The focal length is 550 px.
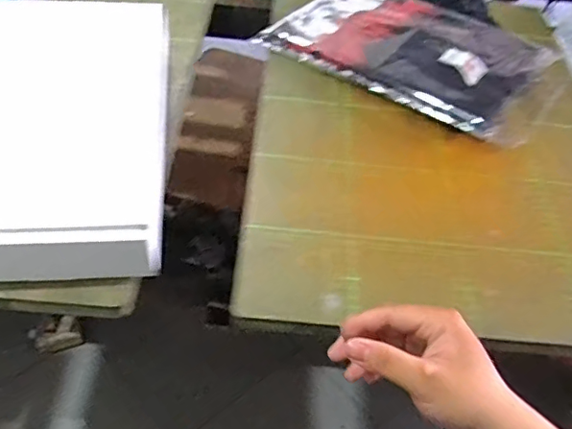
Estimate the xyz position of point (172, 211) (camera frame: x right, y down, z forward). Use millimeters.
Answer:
(-245, -4, 1189)

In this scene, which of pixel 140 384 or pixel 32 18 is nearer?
pixel 32 18

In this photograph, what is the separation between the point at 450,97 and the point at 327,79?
0.15 meters

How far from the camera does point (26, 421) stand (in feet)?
4.42

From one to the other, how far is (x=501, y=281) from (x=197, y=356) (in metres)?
1.02

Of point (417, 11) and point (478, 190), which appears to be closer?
point (478, 190)

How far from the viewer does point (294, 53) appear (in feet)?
2.40

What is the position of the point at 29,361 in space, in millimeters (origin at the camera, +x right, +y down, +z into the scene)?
(-678, 389, 1420)

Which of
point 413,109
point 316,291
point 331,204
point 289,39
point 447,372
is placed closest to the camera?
point 447,372

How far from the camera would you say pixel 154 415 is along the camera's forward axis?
127.8cm

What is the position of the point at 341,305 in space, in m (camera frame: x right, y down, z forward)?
(0.047, 0.077, 0.456)

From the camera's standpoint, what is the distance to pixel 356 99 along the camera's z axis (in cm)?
66.6

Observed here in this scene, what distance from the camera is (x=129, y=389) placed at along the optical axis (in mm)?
1332

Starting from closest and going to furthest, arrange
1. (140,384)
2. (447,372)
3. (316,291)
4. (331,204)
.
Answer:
(447,372), (316,291), (331,204), (140,384)

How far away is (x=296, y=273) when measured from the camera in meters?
0.48

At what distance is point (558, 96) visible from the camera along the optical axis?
71.2 cm

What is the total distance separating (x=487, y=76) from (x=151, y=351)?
1042 mm

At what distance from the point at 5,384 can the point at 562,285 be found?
135.7 centimetres

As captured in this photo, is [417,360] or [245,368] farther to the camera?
[245,368]

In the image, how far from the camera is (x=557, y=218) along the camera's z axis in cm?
55.4

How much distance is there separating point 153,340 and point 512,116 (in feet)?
3.42

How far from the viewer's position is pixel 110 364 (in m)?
1.39

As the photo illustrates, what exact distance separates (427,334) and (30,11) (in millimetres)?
608
